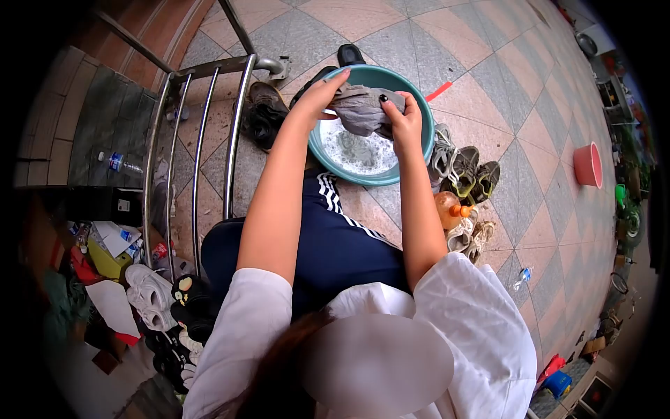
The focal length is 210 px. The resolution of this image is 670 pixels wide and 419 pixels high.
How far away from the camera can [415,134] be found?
30.9 cm

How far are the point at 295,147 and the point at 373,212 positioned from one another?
552 mm

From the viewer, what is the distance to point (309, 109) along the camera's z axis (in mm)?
271

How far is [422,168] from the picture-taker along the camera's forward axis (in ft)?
1.056

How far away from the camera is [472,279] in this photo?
0.220 metres

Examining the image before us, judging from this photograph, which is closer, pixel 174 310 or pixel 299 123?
pixel 299 123

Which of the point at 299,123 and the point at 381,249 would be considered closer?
the point at 299,123

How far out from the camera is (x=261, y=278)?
0.738 ft

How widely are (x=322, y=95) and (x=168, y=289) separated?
2.315 ft

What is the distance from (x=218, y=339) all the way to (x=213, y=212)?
0.717 metres

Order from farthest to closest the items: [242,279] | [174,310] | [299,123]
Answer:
[174,310], [299,123], [242,279]

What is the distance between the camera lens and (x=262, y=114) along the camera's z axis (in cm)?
65.1

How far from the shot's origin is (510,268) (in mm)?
875

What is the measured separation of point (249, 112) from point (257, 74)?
241 millimetres

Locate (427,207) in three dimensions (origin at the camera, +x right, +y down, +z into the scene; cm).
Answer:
(14.8, -1.8, 32.8)

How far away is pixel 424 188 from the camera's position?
324 mm

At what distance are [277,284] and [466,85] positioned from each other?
1.186 m

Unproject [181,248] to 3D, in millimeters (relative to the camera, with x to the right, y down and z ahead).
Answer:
(-676, 132, 748)

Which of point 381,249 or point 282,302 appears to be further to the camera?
point 381,249

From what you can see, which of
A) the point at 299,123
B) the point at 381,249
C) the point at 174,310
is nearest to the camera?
the point at 299,123

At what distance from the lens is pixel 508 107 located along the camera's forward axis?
32.17 inches

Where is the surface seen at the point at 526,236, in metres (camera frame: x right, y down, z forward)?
(1.107, 0.105, 0.879)

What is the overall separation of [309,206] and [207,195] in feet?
1.997
